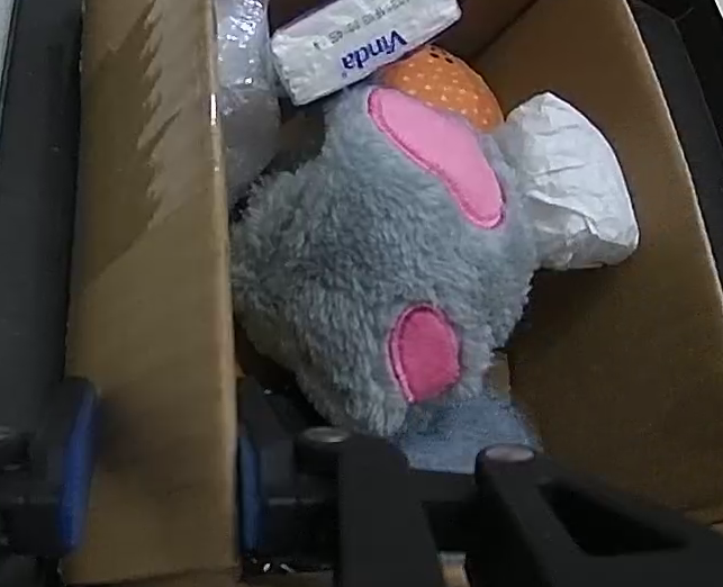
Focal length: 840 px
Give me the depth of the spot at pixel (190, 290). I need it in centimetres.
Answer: Roughly 13.6 cm.
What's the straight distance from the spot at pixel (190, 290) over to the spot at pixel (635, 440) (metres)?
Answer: Estimated: 0.157 m.
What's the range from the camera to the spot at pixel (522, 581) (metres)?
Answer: About 0.082 m.
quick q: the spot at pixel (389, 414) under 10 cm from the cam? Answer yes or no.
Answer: No
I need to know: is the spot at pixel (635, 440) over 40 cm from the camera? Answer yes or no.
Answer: No
